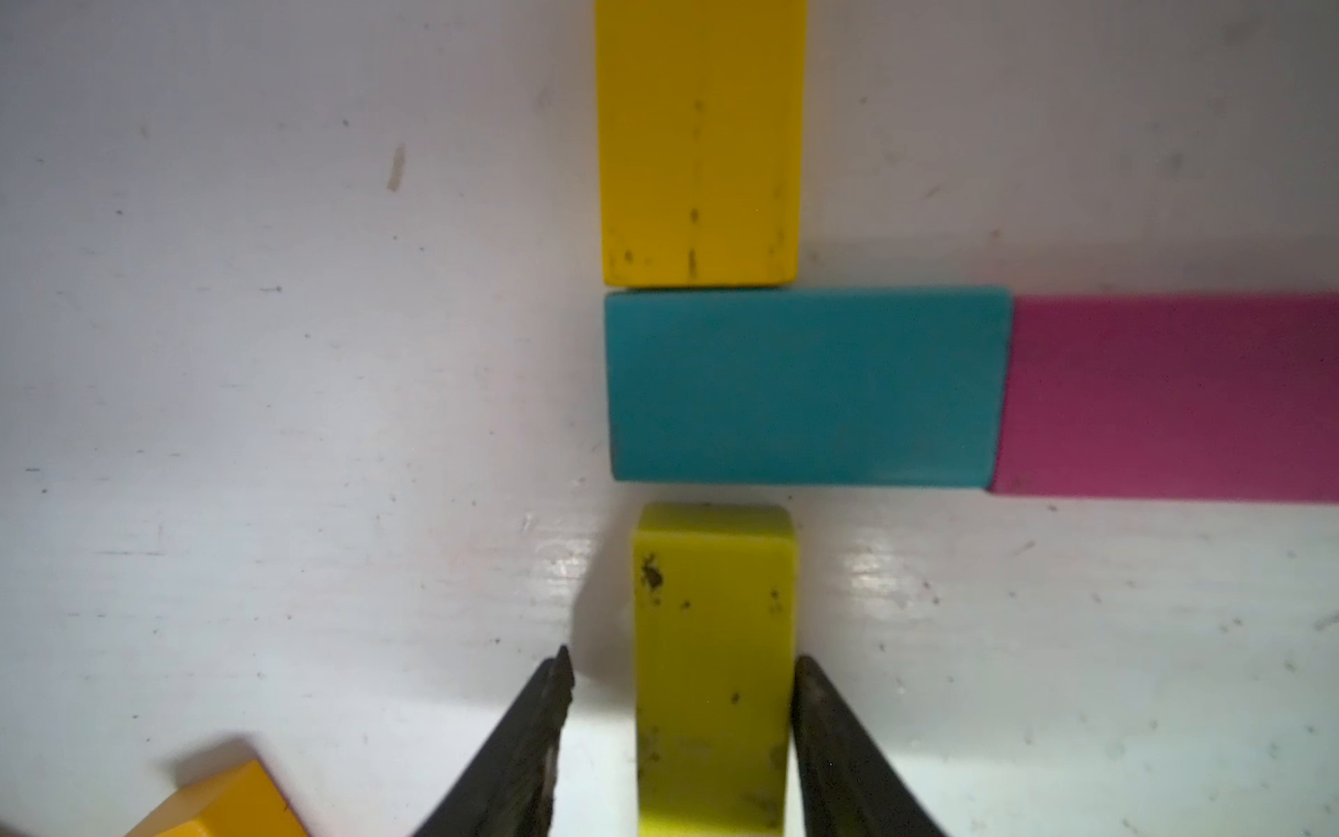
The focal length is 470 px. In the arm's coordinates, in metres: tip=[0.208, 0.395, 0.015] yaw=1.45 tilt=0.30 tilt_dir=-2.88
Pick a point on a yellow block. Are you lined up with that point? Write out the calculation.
Yellow block: pixel (699, 146)
Going straight down, the gripper lands at: (670, 683)
Offset right in the picture ≈ 0.004 m
Offset up in the picture ≈ 0.091 m
Picture right, in the arm's axes = (cos(yaw), sin(yaw)) = (cos(1.45), sin(1.45)) = (0.121, 0.993)
Picture up, in the arm's axes = (-sin(yaw), cos(yaw)) = (-0.993, 0.121)
Move = offset right × picture right + offset up × picture up = 0.004 × (0.121, 0.993) + 0.091 × (-0.993, 0.121) = (-0.090, 0.015) m
Target = tip + move = (0.208, 0.395) + (-0.090, 0.015) = (0.118, 0.410) m
Length of the move = √((-0.090)² + 0.015²) = 0.091 m
Lined up (within 0.02 m)? 0.091 ≥ 0.02, so no
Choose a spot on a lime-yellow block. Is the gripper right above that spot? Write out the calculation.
Lime-yellow block: pixel (712, 516)
Going straight down, the gripper lands at: (670, 683)
Offset right in the picture ≈ 0.008 m
Offset up in the picture ≈ 0.034 m
Picture right, in the arm's axes = (cos(yaw), sin(yaw)) = (cos(1.45), sin(1.45)) = (0.121, 0.993)
Picture up, in the arm's axes = (-sin(yaw), cos(yaw)) = (-0.993, 0.121)
Move = offset right × picture right + offset up × picture up = 0.008 × (0.121, 0.993) + 0.034 × (-0.993, 0.121) = (-0.033, 0.012) m
Target = tip + move = (0.208, 0.395) + (-0.033, 0.012) = (0.175, 0.407) m
Length of the move = √((-0.033)² + 0.012²) = 0.035 m
Lined up (within 0.02 m)? 0.035 ≥ 0.02, so no
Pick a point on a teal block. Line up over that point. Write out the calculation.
Teal block: pixel (805, 383)
Going straight down, the gripper lands at: (670, 683)
Offset right in the picture ≈ 0.021 m
Offset up in the picture ≈ 0.058 m
Picture right, in the arm's axes = (cos(yaw), sin(yaw)) = (cos(1.45), sin(1.45)) = (0.121, 0.993)
Picture up, in the arm's axes = (-sin(yaw), cos(yaw)) = (-0.993, 0.121)
Move = offset right × picture right + offset up × picture up = 0.021 × (0.121, 0.993) + 0.058 × (-0.993, 0.121) = (-0.055, 0.028) m
Target = tip + move = (0.208, 0.395) + (-0.055, 0.028) = (0.153, 0.423) m
Length of the move = √((-0.055)² + 0.028²) = 0.062 m
Lined up already (within 0.02 m)? 0.062 ≥ 0.02, so no
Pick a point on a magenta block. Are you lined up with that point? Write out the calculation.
Magenta block: pixel (1172, 394)
Going straight down, the gripper lands at: (670, 683)
Offset right in the picture ≈ 0.075 m
Offset up in the picture ≈ 0.058 m
Picture right, in the arm's axes = (cos(yaw), sin(yaw)) = (cos(1.45), sin(1.45)) = (0.121, 0.993)
Picture up, in the arm's axes = (-sin(yaw), cos(yaw)) = (-0.993, 0.121)
Move = offset right × picture right + offset up × picture up = 0.075 × (0.121, 0.993) + 0.058 × (-0.993, 0.121) = (-0.049, 0.081) m
Target = tip + move = (0.208, 0.395) + (-0.049, 0.081) = (0.159, 0.476) m
Length of the move = √((-0.049)² + 0.081²) = 0.095 m
Lined up (within 0.02 m)? 0.095 ≥ 0.02, so no
